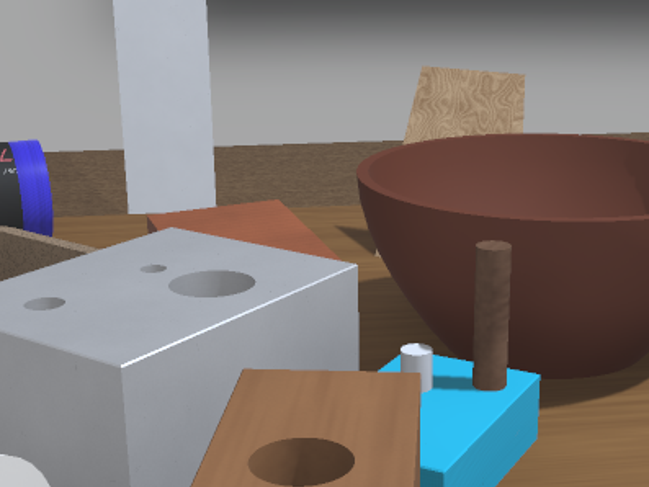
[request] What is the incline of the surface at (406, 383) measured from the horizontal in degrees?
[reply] 0°
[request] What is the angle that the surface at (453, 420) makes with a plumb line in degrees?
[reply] 90°
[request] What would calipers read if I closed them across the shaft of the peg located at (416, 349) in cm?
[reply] 1.0 cm
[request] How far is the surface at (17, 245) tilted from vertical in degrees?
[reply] 1°
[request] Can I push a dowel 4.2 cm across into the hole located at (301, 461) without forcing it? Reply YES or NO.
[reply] NO
